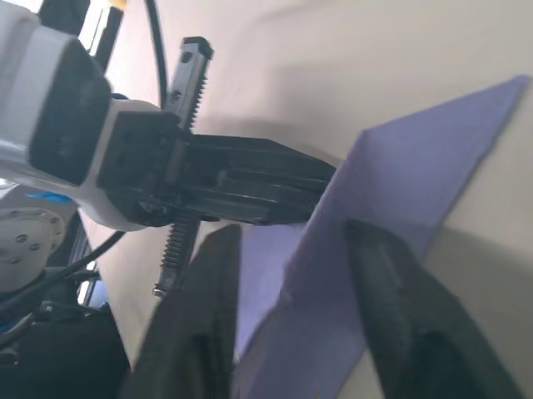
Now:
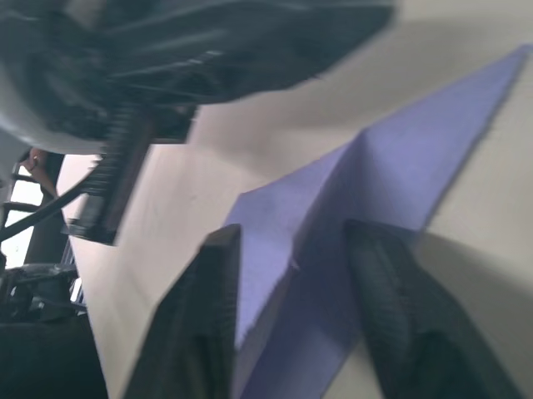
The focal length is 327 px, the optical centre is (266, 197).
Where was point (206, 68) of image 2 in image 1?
moved
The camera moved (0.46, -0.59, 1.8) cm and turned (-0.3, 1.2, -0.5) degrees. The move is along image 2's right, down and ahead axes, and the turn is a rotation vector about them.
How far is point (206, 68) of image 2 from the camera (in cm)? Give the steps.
Match in image 1: it moved, so can't triangulate
Estimated depth ≈ 7.3 cm
